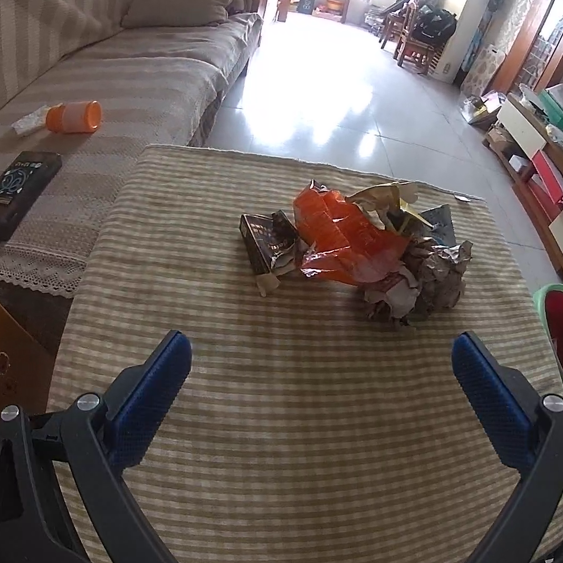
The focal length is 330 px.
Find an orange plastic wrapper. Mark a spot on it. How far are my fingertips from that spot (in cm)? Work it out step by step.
Where the fingertips would meet: pixel (321, 330), depth ≈ 13.1 cm
Orange plastic wrapper: pixel (352, 253), depth ≈ 25.4 cm
Forward = object depth − fingertip depth = 25.4 − 13.1 = 12.3 cm
Right of the fingertips ≈ 2.4 cm
Down from the fingertips ≈ -2.9 cm
Straight-line distance = √(forward² + right² + down²) = √(12.3² + 2.4² + (-2.9)²) = 12.9 cm
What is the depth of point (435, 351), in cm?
29.5
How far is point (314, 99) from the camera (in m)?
1.629
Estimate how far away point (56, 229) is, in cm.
32.2
